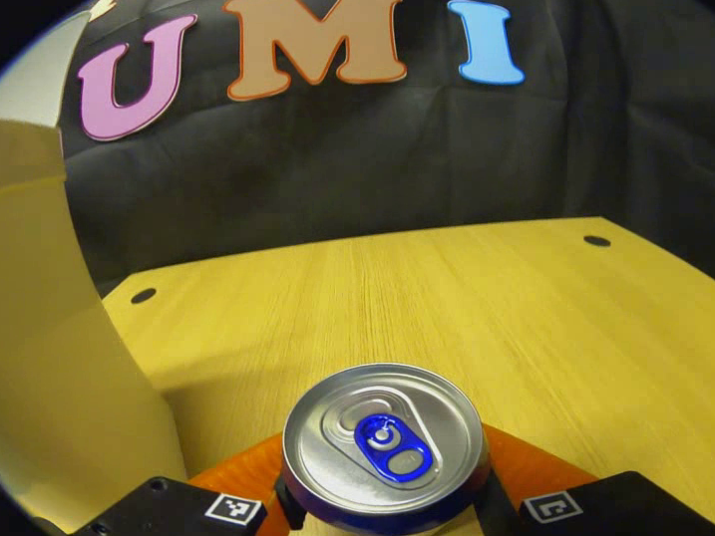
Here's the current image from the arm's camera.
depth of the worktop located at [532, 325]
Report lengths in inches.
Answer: 11.4 inches
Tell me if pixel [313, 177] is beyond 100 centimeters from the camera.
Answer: Nope
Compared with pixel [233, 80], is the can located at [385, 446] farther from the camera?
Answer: Nope
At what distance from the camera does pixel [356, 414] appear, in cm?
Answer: 9.5 centimeters
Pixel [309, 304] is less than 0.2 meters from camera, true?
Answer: Nope
